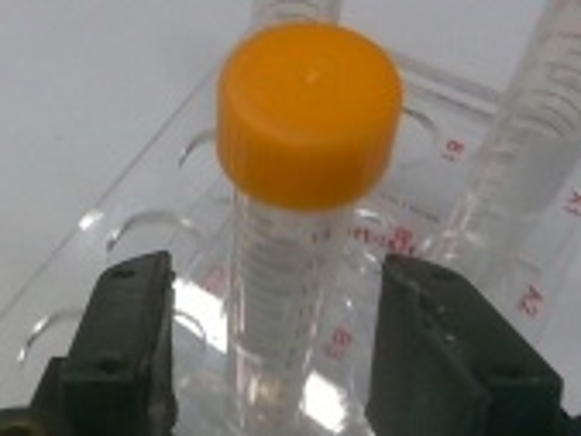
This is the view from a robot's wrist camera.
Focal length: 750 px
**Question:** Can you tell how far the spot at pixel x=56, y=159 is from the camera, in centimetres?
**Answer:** 23.1 cm

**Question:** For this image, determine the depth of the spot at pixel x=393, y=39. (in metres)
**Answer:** 0.275 m

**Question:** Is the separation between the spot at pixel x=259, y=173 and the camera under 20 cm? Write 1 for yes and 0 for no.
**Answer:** 1

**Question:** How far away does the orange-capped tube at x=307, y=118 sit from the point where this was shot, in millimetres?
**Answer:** 82 mm

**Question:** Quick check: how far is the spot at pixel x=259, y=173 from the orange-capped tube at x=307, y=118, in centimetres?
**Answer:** 0.8 cm

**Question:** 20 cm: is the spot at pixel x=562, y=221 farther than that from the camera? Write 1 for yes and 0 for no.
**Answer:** 0

